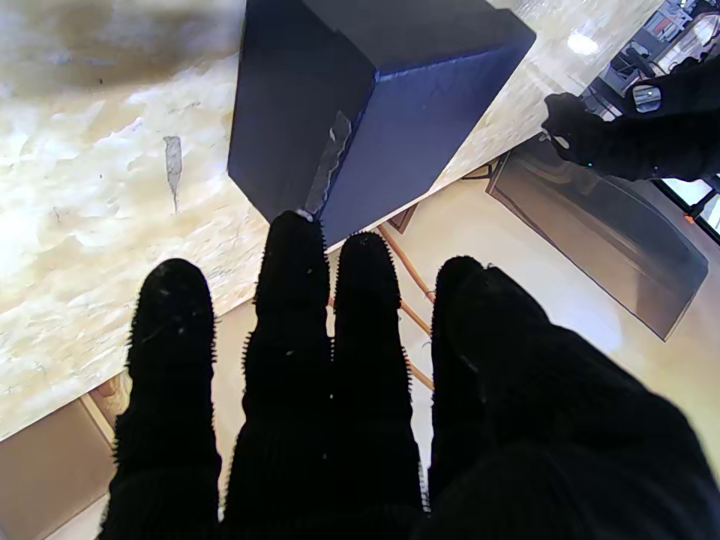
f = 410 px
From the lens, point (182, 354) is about 9 centimeters away.
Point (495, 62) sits 20 centimeters from the camera.
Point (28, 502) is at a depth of 33 centimeters.
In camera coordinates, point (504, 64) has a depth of 21 centimeters.
